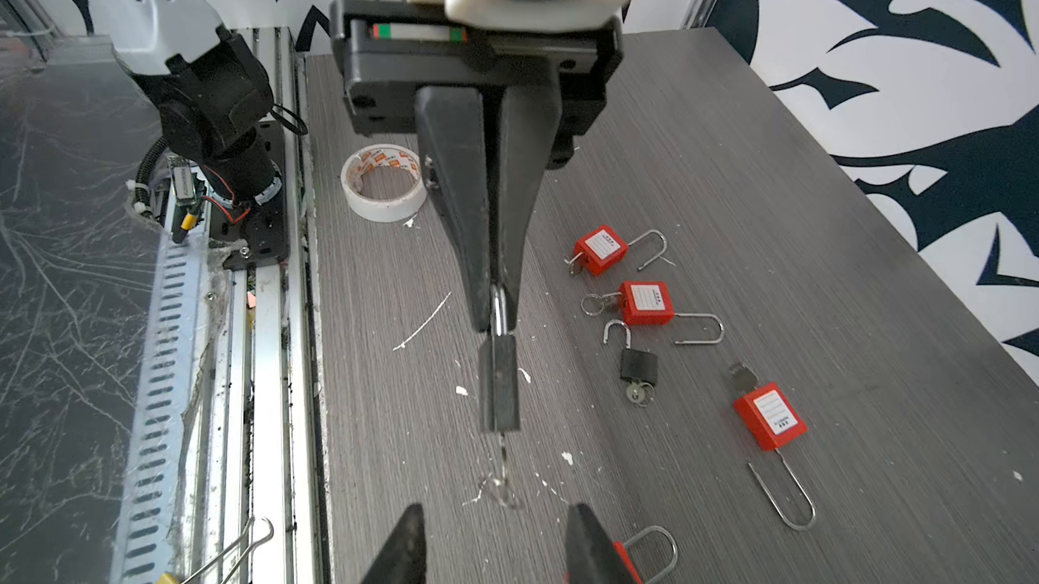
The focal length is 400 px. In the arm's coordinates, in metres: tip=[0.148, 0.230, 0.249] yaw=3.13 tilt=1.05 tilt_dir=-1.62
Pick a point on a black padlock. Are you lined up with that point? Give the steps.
Black padlock: pixel (497, 383)
Spot straight below the gripper: (471, 558)
Offset right in the image: about 0.002 m
Offset up in the image: about 0.037 m
Image right, in the arm's axes = (cos(yaw), sin(yaw)) = (cos(3.13), sin(3.13)) = (-1.000, 0.012)
Image up, in the arm's axes = (-sin(yaw), cos(yaw)) = (-0.012, -1.000)
Move = offset right * image right + offset up * image up = 0.002 * (-1.000, 0.012) + 0.037 * (-0.012, -1.000) = (-0.002, -0.037) m
Goal = tip + move = (0.148, 0.230) + (-0.002, -0.037) = (0.146, 0.193) m
Distance to move = sqrt((-0.002)^2 + (-0.037)^2) = 0.037 m
Lined up (within 0.02 m)? 0.037 >= 0.02, so no
